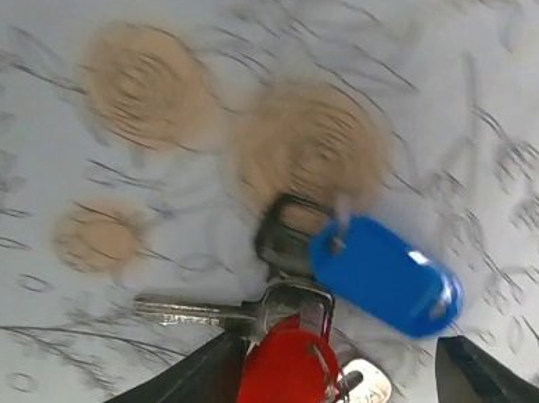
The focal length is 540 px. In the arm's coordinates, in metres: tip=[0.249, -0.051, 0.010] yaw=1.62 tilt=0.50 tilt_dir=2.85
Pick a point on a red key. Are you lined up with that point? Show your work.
Red key: at (286, 380)
Where the gripper would land: (336, 347)
Gap right in the image ≈ -0.015 m
Gap up in the image ≈ -0.004 m
Image right, in the arm's axes = (cos(yaw), sin(yaw)) = (cos(1.62), sin(1.62)) = (-0.049, 0.999)
Image up, in the arm's axes = (-sin(yaw), cos(yaw)) = (-0.999, -0.049)
Move = gap right · image right + gap up · image up = -0.015 · (-0.049, 0.999) + (-0.004) · (-0.999, -0.049) = (0.005, -0.015) m
New position = tip + move = (0.249, -0.051) + (0.005, -0.015) = (0.254, -0.066) m
Length of the move = √(0.005² + (-0.015)²) = 0.016 m
Lined up (within 0.02 m)? 0.016 < 0.02, so yes
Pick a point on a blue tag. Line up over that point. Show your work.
Blue tag: at (372, 269)
Where the gripper would land: (336, 347)
Gap right in the image ≈ 0.009 m
Gap up in the image ≈ 0.024 m
Image right, in the arm's axes = (cos(yaw), sin(yaw)) = (cos(1.62), sin(1.62)) = (-0.049, 0.999)
Image up, in the arm's axes = (-sin(yaw), cos(yaw)) = (-0.999, -0.049)
Move = gap right · image right + gap up · image up = 0.009 · (-0.049, 0.999) + 0.024 · (-0.999, -0.049) = (-0.024, 0.008) m
New position = tip + move = (0.249, -0.051) + (-0.024, 0.008) = (0.225, -0.043) m
Length of the move = √((-0.024)² + 0.008²) = 0.025 m
Lined up before moving (within 0.02 m)? 0.025 ≥ 0.02, so no
